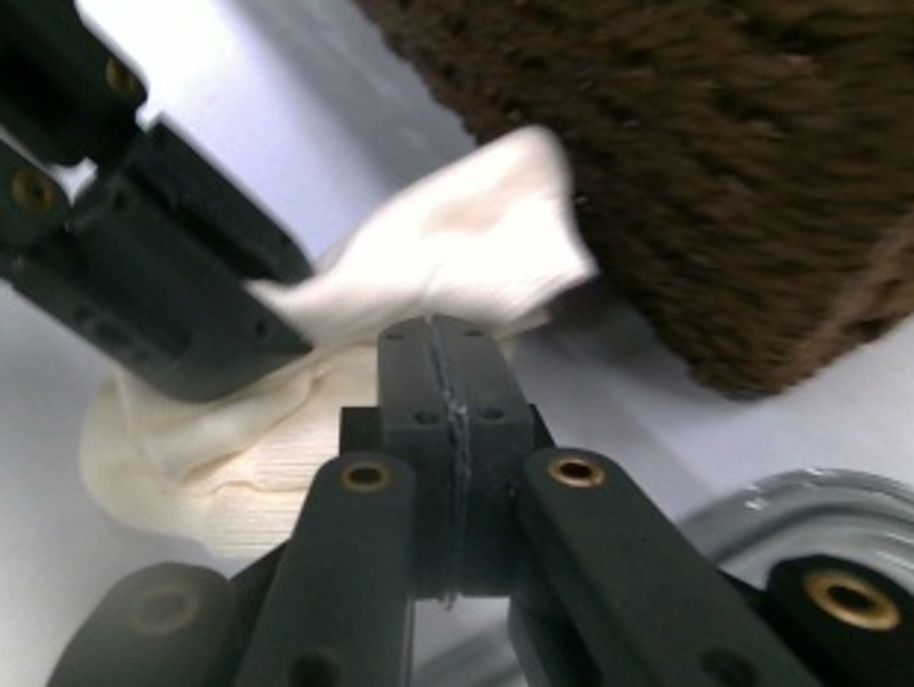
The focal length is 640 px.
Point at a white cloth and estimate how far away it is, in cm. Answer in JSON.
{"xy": [467, 252], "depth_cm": 9.0}
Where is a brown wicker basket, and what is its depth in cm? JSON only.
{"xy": [768, 107], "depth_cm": 8.6}
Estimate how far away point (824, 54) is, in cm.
7.5
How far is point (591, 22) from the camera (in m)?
0.113
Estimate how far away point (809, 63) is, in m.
0.077
